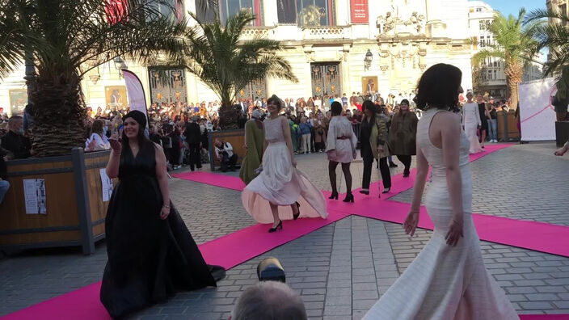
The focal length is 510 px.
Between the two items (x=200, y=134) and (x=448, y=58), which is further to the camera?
(x=448, y=58)

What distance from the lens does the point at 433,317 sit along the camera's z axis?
315 centimetres

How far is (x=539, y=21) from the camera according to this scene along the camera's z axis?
21.5 m

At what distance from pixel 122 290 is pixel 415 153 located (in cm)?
798

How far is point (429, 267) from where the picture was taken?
322 centimetres

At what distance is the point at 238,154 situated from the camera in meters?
17.9

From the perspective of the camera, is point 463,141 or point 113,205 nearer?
point 463,141

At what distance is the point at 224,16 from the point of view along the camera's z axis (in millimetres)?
33562

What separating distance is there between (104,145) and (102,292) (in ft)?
21.9

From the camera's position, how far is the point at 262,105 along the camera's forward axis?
31.2 m

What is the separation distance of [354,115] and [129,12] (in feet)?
53.5

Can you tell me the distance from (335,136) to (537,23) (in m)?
15.5

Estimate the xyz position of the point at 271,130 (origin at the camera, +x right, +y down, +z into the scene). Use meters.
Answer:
(-0.19, -0.44, 7.57)

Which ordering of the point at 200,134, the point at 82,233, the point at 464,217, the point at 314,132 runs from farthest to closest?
the point at 314,132 → the point at 200,134 → the point at 82,233 → the point at 464,217

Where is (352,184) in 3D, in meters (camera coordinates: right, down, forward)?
(1.60, 0.58, 11.91)

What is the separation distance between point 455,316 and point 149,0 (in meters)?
8.23

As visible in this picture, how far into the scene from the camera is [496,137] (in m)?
22.3

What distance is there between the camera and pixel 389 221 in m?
7.58

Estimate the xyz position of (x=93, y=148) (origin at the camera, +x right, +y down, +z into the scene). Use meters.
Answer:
(-3.77, -0.23, 10.04)

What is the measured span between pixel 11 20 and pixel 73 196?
2.42m

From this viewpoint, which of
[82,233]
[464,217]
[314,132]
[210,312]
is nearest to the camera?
[464,217]

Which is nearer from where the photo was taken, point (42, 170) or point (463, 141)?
point (463, 141)

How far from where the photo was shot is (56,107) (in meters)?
7.73
